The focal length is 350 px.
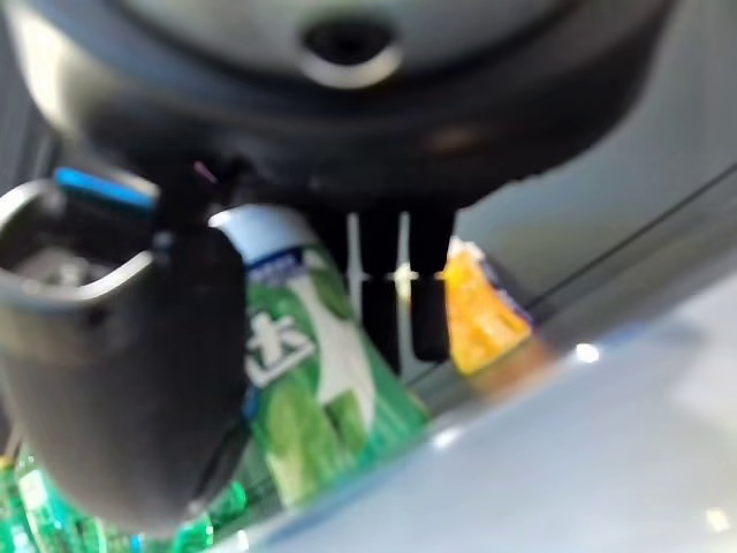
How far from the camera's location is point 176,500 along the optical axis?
0.210ft

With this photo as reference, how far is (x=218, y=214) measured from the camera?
0.247 ft

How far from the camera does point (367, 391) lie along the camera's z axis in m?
0.071

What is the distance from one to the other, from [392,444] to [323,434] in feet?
0.045

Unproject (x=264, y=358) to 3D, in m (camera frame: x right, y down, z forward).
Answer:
(-0.021, 0.014, 0.070)

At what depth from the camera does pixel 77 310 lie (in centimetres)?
4.6

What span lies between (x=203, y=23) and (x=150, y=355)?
4.6 centimetres

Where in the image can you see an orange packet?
(484, 317)

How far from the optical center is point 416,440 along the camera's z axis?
0.209 ft

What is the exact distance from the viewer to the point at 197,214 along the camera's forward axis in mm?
63

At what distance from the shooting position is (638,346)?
0.050 m

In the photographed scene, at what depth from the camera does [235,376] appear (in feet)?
0.204

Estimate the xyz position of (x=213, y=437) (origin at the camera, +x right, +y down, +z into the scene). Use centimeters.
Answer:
(-2.8, 2.7, 6.4)

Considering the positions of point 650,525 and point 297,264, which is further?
point 297,264

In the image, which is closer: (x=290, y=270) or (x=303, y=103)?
(x=303, y=103)

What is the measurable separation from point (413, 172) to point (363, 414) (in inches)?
1.86

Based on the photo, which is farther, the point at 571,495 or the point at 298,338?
the point at 298,338

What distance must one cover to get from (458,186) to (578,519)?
0.056 metres
